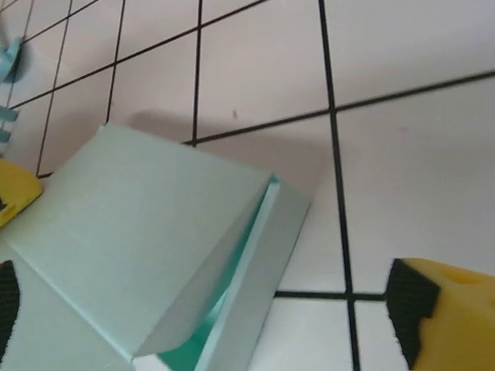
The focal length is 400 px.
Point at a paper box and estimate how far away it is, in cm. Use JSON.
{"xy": [153, 246], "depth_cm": 18.6}
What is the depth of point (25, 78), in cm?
49.0
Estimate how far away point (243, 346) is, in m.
0.20
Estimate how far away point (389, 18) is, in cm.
22.6
